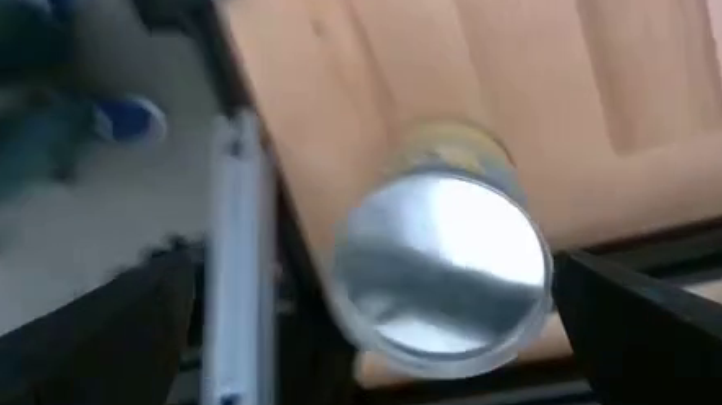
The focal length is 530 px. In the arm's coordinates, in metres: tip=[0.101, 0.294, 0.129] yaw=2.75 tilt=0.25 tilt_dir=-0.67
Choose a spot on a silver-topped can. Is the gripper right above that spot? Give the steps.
Silver-topped can: pixel (441, 270)
Spot straight below the gripper: (406, 195)
Error right in the picture ≈ 0.012 m
Error up in the picture ≈ -0.022 m
Picture right, in the arm's axes = (cos(yaw), sin(yaw)) = (cos(2.75), sin(2.75)) = (-0.924, 0.382)
Picture up, in the arm's axes = (-sin(yaw), cos(yaw)) = (-0.382, -0.924)
Move = error right × picture right + error up × picture up = 0.012 × (-0.924, 0.382) + (-0.022) × (-0.382, -0.924) = (-0.003, 0.025) m
Target = tip + move = (0.101, 0.294) + (-0.003, 0.025) = (0.098, 0.319) m
Distance to move = √((-0.003)² + 0.025²) = 0.025 m
Lined up (within 0.02 m)? 0.025 ≥ 0.02, so no
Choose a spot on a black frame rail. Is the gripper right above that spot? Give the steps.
Black frame rail: pixel (289, 244)
Spot straight below the gripper: (406, 195)
Error right in the picture ≈ -0.067 m
Error up in the picture ≈ -0.063 m
Picture right, in the arm's axes = (cos(yaw), sin(yaw)) = (cos(2.75), sin(2.75)) = (-0.924, 0.382)
Picture up, in the arm's axes = (-sin(yaw), cos(yaw)) = (-0.382, -0.924)
Move = error right × picture right + error up × picture up = -0.067 × (-0.924, 0.382) + (-0.063) × (-0.382, -0.924) = (0.086, 0.033) m
Target = tip + move = (0.101, 0.294) + (0.086, 0.033) = (0.187, 0.327) m
Distance to move = √(0.086² + 0.033²) = 0.092 m
Lined up (within 0.02 m)? 0.092 ≥ 0.02, so no
